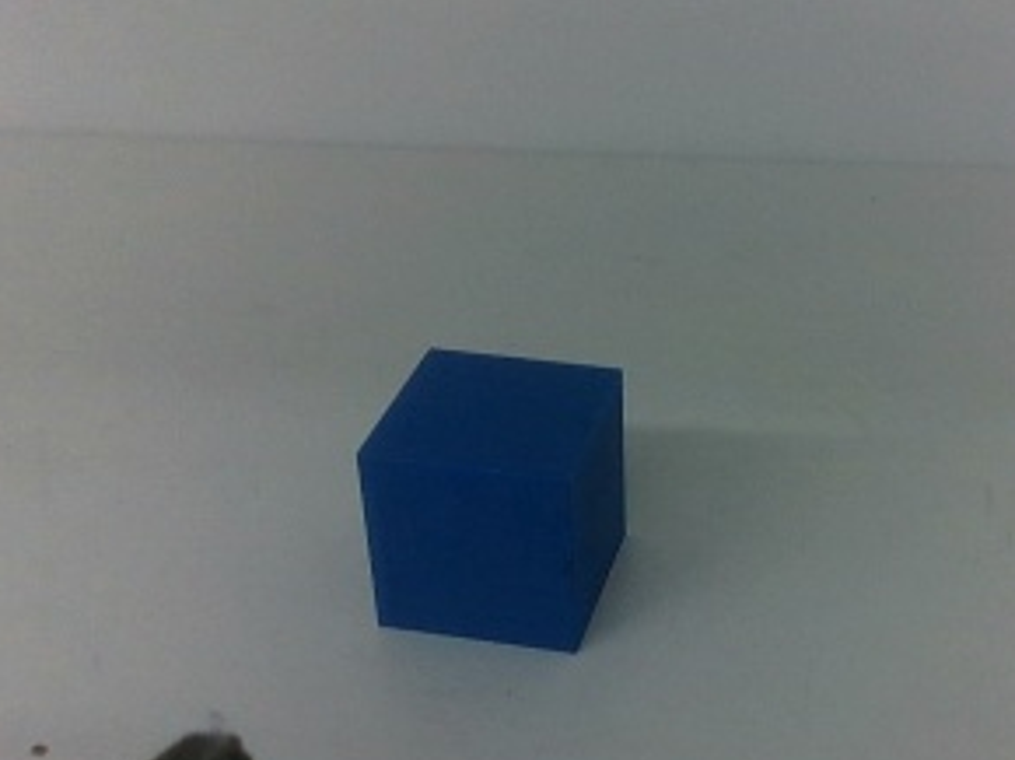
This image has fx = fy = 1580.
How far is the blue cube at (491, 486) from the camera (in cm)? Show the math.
Real span: about 6.9 cm
Edges: (475, 639), (506, 357)
Apparent span = sqrt((506 - 475)^2 + (639 - 357)^2) = 284 px
Depth = focal length * real span / apparent span = 1580 * 6.9 / 284 = 38.4 cm
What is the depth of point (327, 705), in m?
0.372
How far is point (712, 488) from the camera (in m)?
0.447
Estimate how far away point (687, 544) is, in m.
0.425
